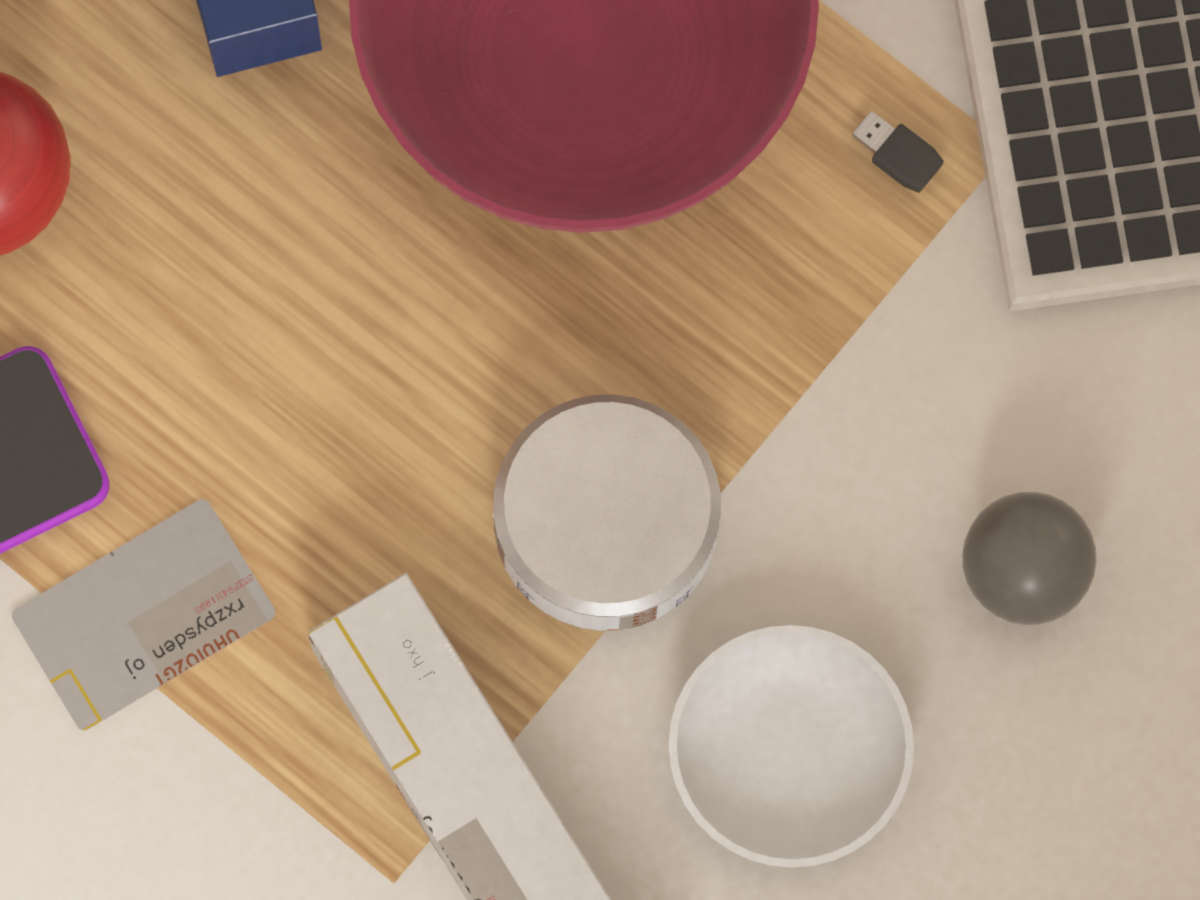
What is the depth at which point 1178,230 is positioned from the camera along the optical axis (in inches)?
67.57

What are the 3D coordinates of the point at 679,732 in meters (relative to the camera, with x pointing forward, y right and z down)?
(1.663, 0.029, 0.105)

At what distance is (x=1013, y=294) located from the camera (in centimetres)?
171.3

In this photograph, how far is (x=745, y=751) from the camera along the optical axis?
1.679 metres

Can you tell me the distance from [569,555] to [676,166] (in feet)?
0.536

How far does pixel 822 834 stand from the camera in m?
1.668

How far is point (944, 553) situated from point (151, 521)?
11.84 inches

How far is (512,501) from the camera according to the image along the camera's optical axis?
166.9cm

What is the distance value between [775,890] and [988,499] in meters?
0.171

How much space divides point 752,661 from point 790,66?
0.742ft

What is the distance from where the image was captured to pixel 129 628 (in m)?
1.690

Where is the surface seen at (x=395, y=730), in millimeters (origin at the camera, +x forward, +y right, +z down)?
(1646, -75, 103)

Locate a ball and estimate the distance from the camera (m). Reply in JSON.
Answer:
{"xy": [1029, 558], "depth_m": 1.652}

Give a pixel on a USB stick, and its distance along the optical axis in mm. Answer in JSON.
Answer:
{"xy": [899, 152], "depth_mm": 1730}

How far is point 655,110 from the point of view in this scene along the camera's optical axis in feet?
5.701

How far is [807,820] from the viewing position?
1.673 meters
